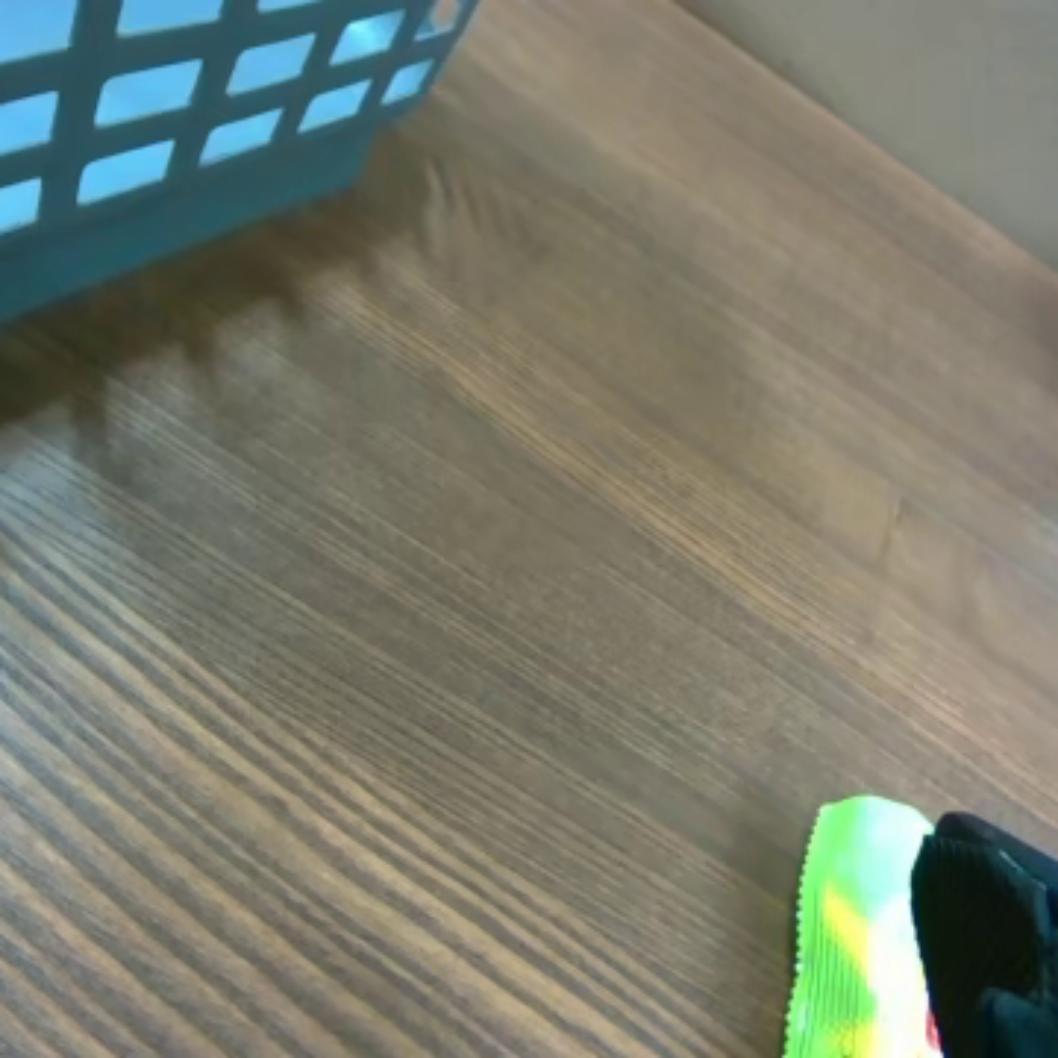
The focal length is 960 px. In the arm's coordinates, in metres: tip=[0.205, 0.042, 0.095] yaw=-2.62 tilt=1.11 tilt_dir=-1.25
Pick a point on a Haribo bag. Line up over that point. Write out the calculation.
Haribo bag: at (862, 927)
Going straight down, the gripper lands at: (213, 1024)
Gap right in the picture ≈ 0.151 m
Gap up in the picture ≈ 0.028 m
Picture right, in the arm's axes = (cos(yaw), sin(yaw)) = (cos(-2.62), sin(-2.62)) = (-0.867, -0.498)
Picture up, in the arm's axes = (-sin(yaw), cos(yaw)) = (0.498, -0.867)
Move = gap right * picture right + gap up * picture up = 0.151 * (-0.867, -0.498) + 0.028 * (0.498, -0.867) = (-0.117, -0.099) m
Target = tip + move = (0.205, 0.042) + (-0.117, -0.099) = (0.088, -0.057) m
Distance to move = sqrt((-0.117)^2 + (-0.099)^2) = 0.153 m
Already lined up (within 0.02 m)? 0.153 >= 0.02, so no
